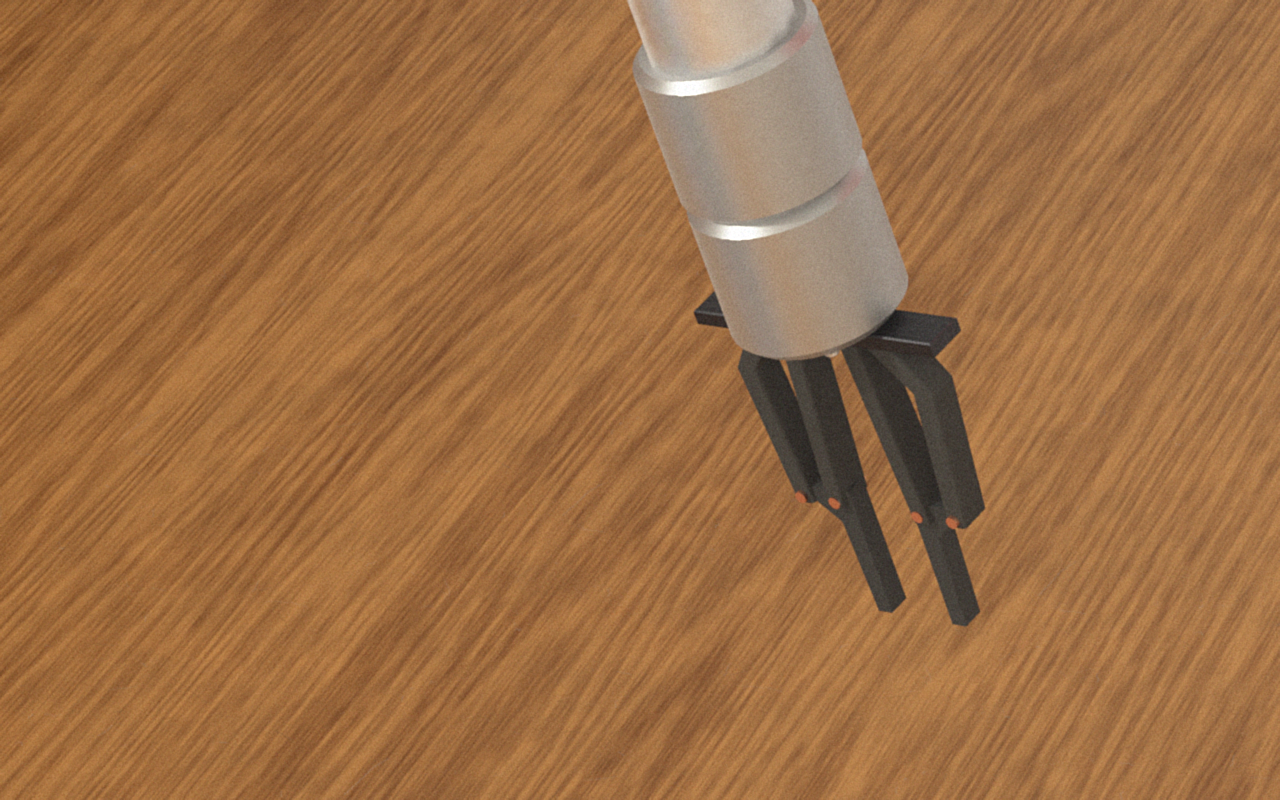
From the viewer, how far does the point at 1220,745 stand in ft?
10.346

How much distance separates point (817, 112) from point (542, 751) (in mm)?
1486

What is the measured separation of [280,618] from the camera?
3.342 m

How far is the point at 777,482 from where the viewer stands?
11.269 ft

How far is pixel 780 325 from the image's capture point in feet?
5.837

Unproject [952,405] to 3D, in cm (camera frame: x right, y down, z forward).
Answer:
(10.4, 0.2, 180.1)

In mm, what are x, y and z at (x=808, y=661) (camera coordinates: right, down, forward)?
(101, 157, 3259)

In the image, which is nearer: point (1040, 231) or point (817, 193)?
point (817, 193)

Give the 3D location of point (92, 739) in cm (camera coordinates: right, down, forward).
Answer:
(-32.7, 20.3, 324.3)

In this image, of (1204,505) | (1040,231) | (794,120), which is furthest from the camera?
(1040,231)

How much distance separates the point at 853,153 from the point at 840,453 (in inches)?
5.07

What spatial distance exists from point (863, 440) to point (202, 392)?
0.447m

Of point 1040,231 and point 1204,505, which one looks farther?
point 1040,231

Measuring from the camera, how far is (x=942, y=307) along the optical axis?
3.607 m

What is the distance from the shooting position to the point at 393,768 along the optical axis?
3.194m

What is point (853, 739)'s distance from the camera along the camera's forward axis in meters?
3.186

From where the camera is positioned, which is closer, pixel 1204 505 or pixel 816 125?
pixel 816 125

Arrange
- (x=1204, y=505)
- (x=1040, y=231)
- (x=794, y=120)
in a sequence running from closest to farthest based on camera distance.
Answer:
1. (x=794, y=120)
2. (x=1204, y=505)
3. (x=1040, y=231)

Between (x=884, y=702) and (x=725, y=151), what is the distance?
59.04 inches

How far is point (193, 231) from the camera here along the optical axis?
3.771 meters

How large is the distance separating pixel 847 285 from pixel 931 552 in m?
0.119

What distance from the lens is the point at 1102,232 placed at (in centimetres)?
367.8

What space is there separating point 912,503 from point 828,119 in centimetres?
15.1
